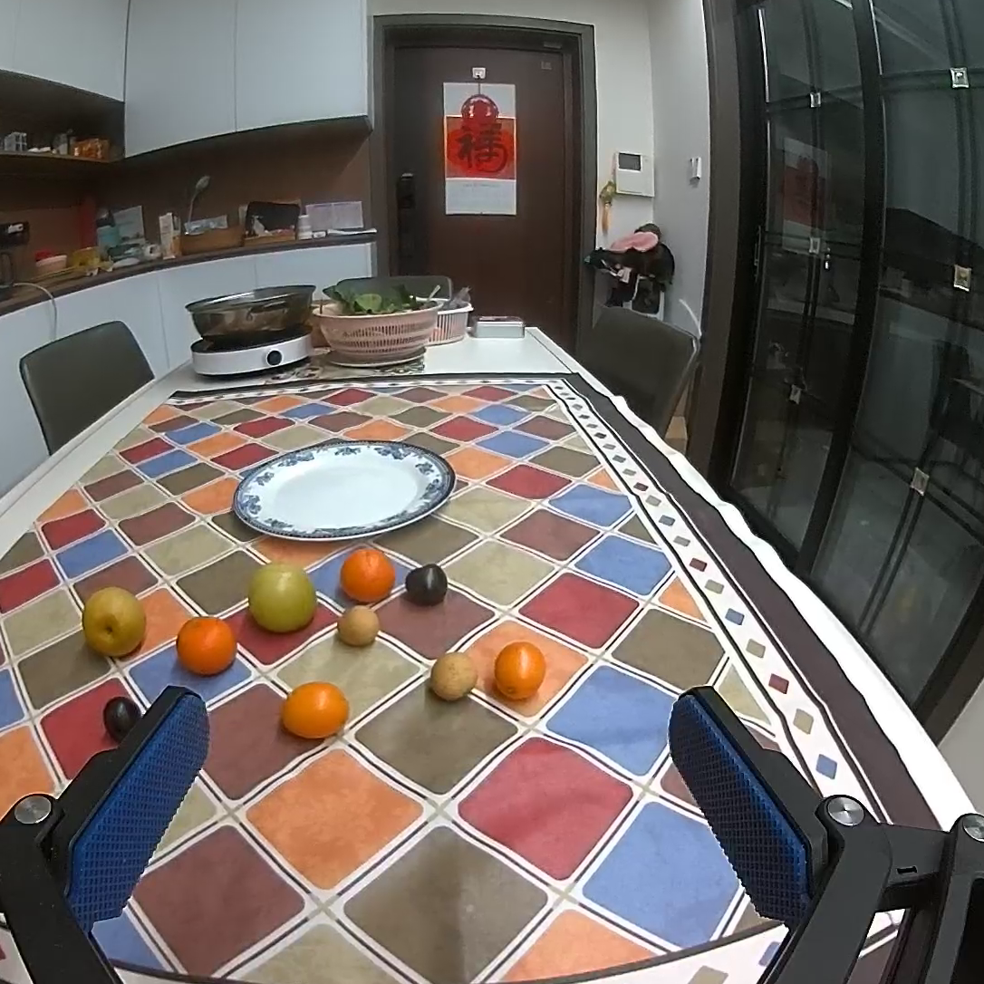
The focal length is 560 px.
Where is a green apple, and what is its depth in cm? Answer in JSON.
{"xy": [281, 596], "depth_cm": 35.5}
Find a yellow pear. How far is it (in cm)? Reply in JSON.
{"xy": [114, 621], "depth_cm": 32.5}
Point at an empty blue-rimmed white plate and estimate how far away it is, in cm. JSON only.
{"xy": [431, 481], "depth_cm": 54.5}
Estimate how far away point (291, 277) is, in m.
1.959
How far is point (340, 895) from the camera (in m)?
0.209
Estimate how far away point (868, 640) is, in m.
1.176
